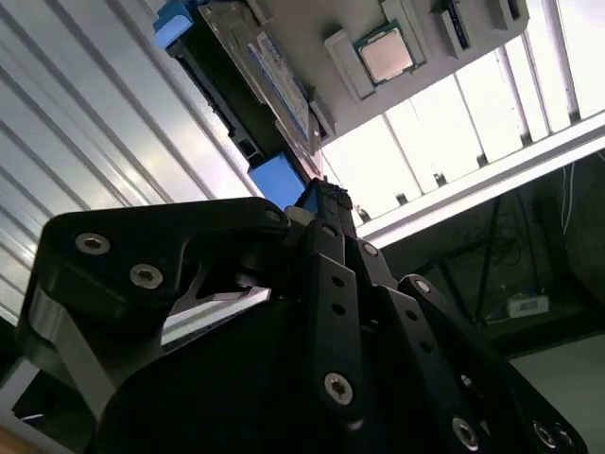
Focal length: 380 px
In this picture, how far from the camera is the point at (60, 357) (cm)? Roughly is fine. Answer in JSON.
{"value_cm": 7}

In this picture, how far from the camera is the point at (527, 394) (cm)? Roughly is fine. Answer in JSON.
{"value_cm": 9}

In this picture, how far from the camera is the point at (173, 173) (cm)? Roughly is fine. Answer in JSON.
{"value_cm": 36}

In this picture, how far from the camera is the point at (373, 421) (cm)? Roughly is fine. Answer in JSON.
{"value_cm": 7}

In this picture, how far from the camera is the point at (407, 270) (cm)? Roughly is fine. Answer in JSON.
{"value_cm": 143}

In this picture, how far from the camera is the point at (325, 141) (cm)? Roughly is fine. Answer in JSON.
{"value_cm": 32}

